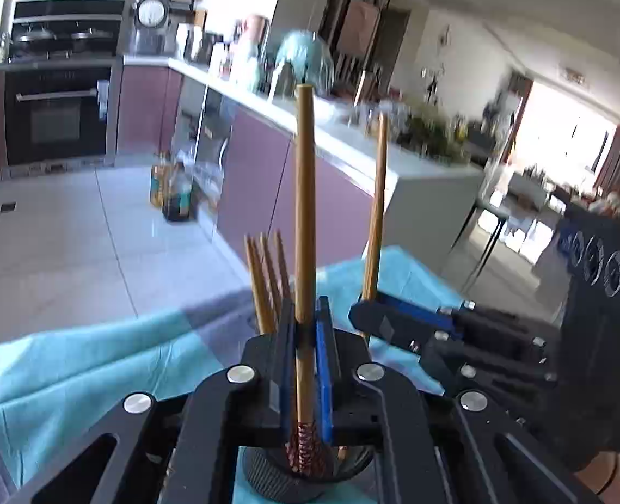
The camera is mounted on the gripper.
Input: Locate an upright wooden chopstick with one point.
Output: (303, 209)
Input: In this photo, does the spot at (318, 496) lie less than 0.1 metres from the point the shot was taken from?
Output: nope
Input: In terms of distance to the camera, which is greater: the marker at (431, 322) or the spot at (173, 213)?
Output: marker not visible
